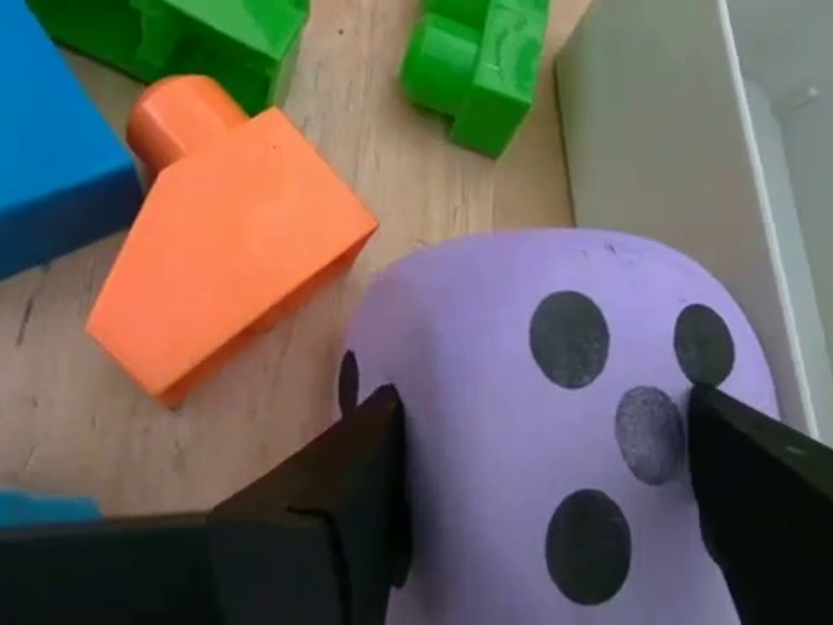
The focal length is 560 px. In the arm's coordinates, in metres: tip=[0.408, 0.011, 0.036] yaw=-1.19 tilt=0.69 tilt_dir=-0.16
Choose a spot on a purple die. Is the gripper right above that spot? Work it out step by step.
Purple die: pixel (563, 400)
Going straight down, the gripper lands at: (548, 410)
Gap right in the picture ≈ -0.006 m, ignoring height (the point only appears right of the landing spot because of the viewpoint)
Gap up in the picture ≈ 0.001 m
Picture right, in the arm's axes = (cos(yaw), sin(yaw)) = (cos(-1.19), sin(-1.19)) = (0.372, -0.928)
Picture up, in the arm's axes = (-sin(yaw), cos(yaw)) = (0.928, 0.372)
Move = gap right * picture right + gap up * picture up = -0.006 * (0.372, -0.928) + 0.001 * (0.928, 0.372) = (-0.001, 0.006) m
New position = tip + move = (0.408, 0.011) + (-0.001, 0.006) = (0.407, 0.017) m
Length of the move = sqrt((-0.001)^2 + 0.006^2) = 0.006 m
Lined up (within 0.02 m)? 0.006 < 0.02, so yes
